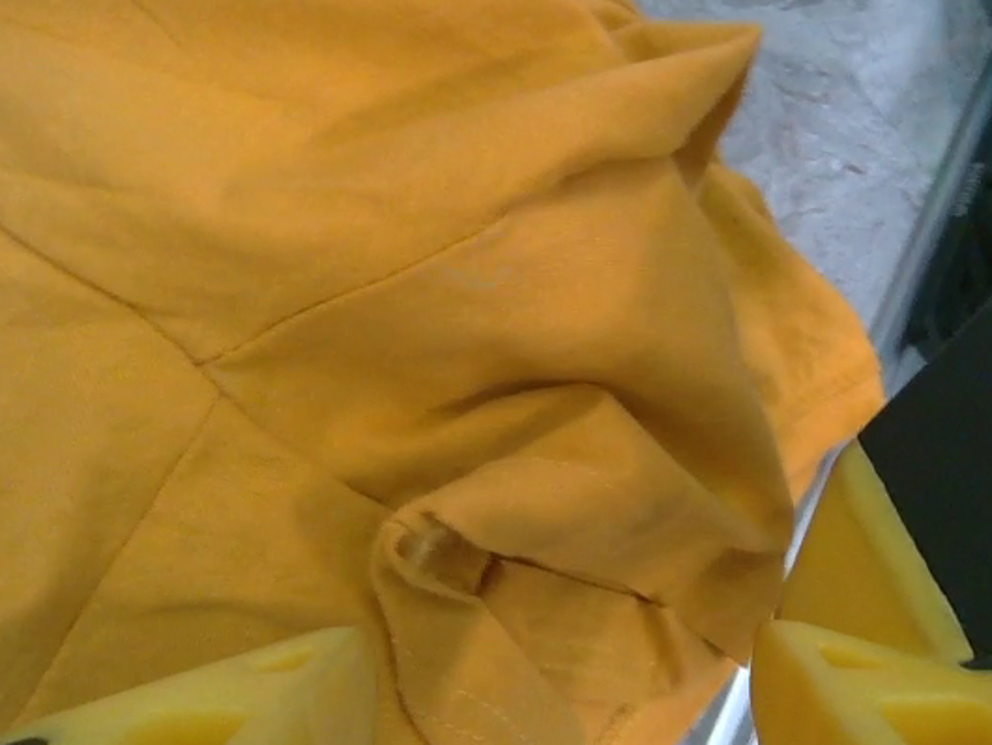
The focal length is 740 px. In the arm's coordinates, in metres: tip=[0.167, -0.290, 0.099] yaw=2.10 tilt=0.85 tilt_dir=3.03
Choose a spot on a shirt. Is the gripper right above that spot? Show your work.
Shirt: pixel (504, 502)
Where the gripper would land: (433, 632)
Offset right in the image ≈ 0.012 m
Offset up in the image ≈ 0.022 m
Image right, in the arm's axes = (cos(yaw), sin(yaw)) = (cos(2.10), sin(2.10)) = (-0.505, 0.863)
Image up, in the arm's axes = (-sin(yaw), cos(yaw)) = (-0.863, -0.505)
Move = offset right · image right + offset up · image up = 0.012 · (-0.505, 0.863) + 0.022 · (-0.863, -0.505) = (-0.025, -0.001) m
New position = tip + move = (0.167, -0.290) + (-0.025, -0.001) = (0.142, -0.291) m
Distance to move = √((-0.025)² + (-0.001)²) = 0.025 m
Lined up (within 0.02 m)? 0.025 ≥ 0.02, so no
